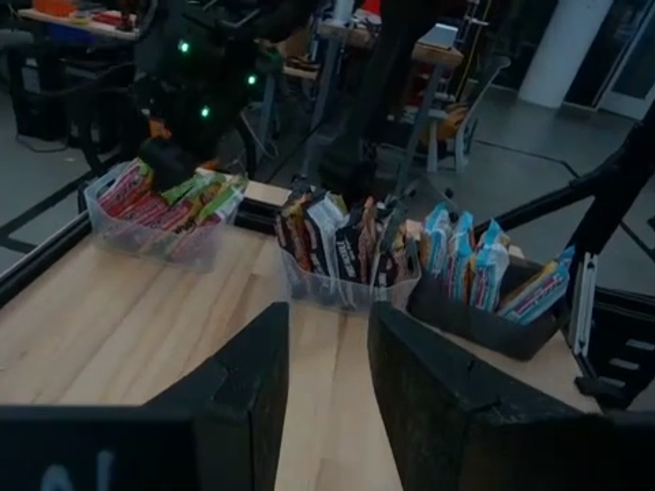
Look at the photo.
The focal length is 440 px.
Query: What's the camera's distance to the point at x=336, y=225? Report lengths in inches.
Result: 22.4in
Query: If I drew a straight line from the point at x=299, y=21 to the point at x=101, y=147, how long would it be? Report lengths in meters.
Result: 2.428m
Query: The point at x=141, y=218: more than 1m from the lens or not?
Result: no
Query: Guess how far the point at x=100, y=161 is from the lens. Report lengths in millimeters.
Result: 2266mm
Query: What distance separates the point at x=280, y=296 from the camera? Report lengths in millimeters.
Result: 606mm
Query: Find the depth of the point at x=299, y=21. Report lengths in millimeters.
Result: 446mm
